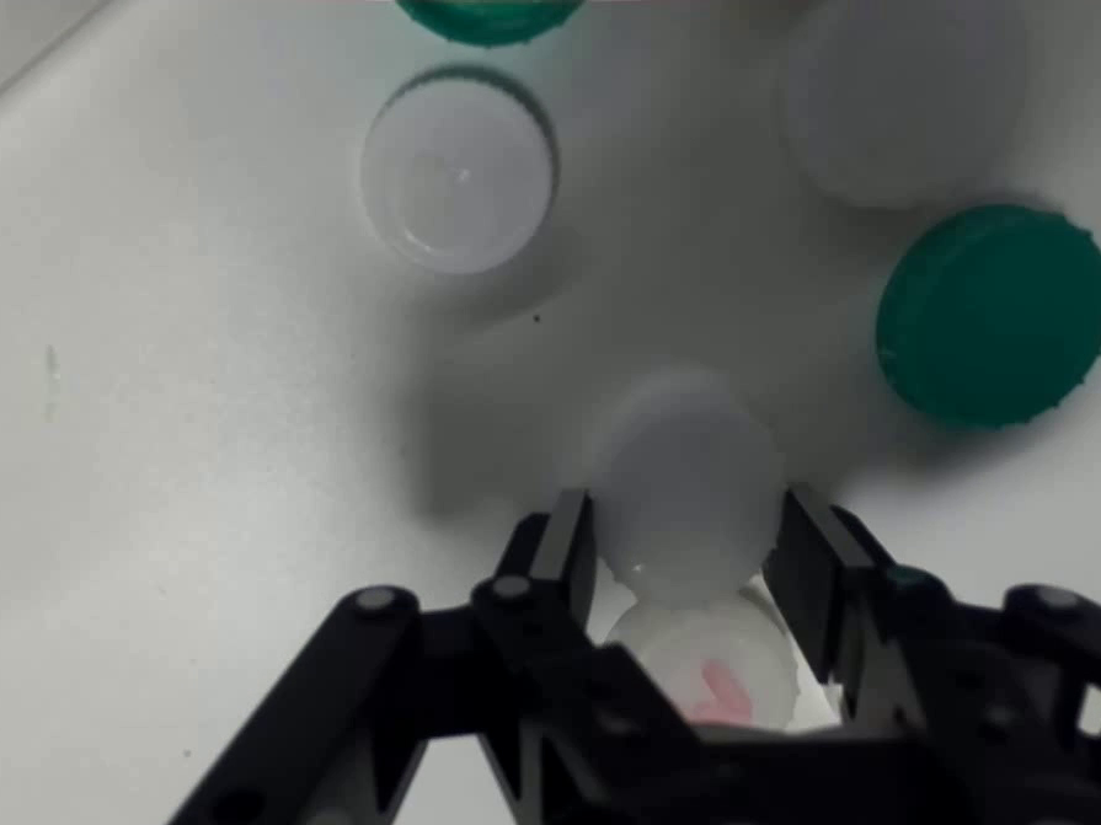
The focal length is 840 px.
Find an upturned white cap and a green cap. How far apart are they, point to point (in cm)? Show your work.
Upturned white cap: at (459, 178), depth ≈ 13.8 cm
Green cap: at (999, 319), depth ≈ 15.0 cm
Gap in the image plane ≈ 9.8 cm
Depth gap = 15.0 - 13.8 = 1.2 cm
Distance = sqrt(gap in the image plane^2 + depth gap^2) = sqrt(9.8^2 + 1.2^2) = 9.9 cm
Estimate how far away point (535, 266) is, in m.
0.148
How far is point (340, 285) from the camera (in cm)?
14.6
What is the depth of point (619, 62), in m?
0.138
